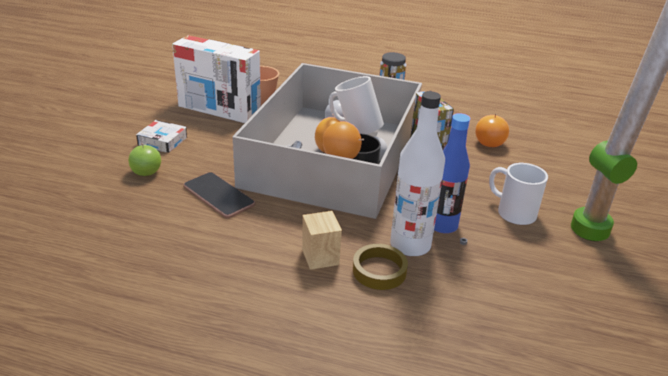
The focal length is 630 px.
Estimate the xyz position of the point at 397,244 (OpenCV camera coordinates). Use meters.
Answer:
(0.115, 0.102, 1.144)

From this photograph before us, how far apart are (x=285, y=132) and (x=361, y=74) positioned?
23.1cm

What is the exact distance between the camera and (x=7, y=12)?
2.112 m

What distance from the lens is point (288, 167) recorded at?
48.52 inches

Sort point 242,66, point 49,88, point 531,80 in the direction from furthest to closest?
point 531,80, point 49,88, point 242,66

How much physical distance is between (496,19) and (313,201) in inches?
52.99

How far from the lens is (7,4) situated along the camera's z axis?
85.83 inches

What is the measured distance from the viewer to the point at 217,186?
1287 millimetres

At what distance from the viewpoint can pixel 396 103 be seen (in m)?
1.529

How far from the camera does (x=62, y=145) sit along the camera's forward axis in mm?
1413

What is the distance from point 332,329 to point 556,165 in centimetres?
73.0

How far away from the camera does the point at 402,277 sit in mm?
1074

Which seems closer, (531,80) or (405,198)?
(405,198)

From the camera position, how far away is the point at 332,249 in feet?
3.578

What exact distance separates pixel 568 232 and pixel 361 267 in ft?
1.435

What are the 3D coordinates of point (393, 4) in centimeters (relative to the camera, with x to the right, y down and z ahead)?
(22.2, -68.4, 236.2)

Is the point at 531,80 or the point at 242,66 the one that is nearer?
the point at 242,66

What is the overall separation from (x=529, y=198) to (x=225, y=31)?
4.044ft

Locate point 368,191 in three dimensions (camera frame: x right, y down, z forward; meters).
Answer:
(0.066, 0.006, 1.205)

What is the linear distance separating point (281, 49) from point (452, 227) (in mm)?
975

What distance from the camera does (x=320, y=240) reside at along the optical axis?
1.071 meters

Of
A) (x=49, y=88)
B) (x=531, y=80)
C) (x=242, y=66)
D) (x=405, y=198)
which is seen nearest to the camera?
(x=405, y=198)
